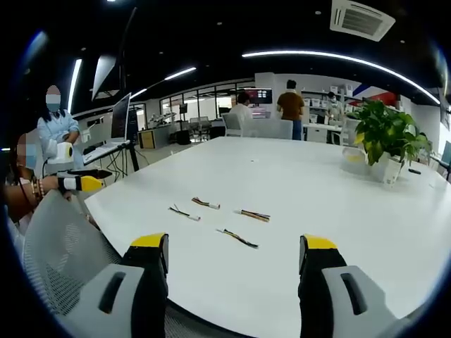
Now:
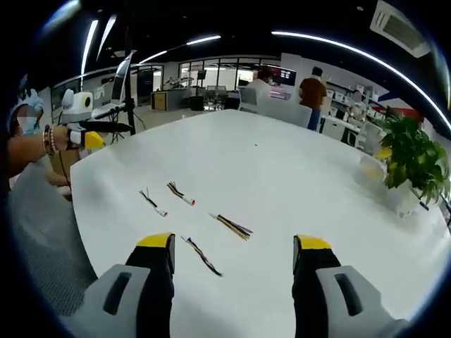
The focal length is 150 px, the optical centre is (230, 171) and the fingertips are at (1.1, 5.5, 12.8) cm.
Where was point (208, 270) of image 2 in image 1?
[246, 246]
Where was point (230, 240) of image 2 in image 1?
[255, 224]
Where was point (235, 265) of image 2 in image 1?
[265, 239]
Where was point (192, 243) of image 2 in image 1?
[229, 232]
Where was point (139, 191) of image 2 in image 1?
[169, 207]
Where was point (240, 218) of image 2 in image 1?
[258, 209]
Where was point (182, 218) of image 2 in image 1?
[213, 219]
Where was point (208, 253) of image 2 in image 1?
[242, 236]
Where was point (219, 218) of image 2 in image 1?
[243, 212]
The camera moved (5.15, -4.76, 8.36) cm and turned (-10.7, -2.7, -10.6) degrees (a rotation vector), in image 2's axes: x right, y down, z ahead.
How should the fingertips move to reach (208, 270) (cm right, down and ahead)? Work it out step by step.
In image 1: (246, 246)
Lens distortion: too large to triangulate
Depth ≈ 17.5 cm
Right of the camera ≈ -3.1 cm
Down from the camera ≈ 13.8 cm
Offset = (right, down, depth) − fingertips = (-3.1, 13.8, 17.5) − (1.1, 5.5, 12.8) = (-4.2, 8.3, 4.7) cm
Between the fingers? no
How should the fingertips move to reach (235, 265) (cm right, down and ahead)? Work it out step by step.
In image 1: (265, 239)
Lens distortion: too large to triangulate
Depth ≈ 18.4 cm
Right of the camera ≈ 0.7 cm
Down from the camera ≈ 13.5 cm
Offset = (right, down, depth) − fingertips = (0.7, 13.5, 18.4) − (1.1, 5.5, 12.8) = (-0.4, 8.0, 5.6) cm
Between the fingers? no
